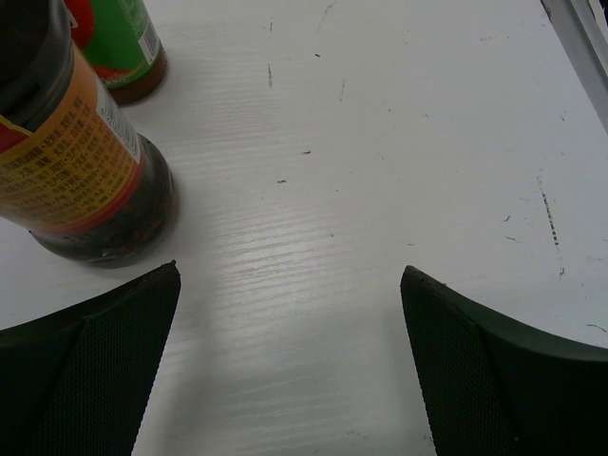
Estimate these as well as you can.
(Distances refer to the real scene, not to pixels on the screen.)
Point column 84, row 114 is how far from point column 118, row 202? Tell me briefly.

Straight line: 4.1cm.

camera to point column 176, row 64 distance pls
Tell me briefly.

21.9cm.

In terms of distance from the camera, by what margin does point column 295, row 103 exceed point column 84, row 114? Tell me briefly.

That's about 10.4cm.

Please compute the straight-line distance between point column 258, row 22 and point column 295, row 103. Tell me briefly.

Looks like 6.6cm.

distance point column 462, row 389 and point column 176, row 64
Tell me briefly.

Looks like 22.1cm.

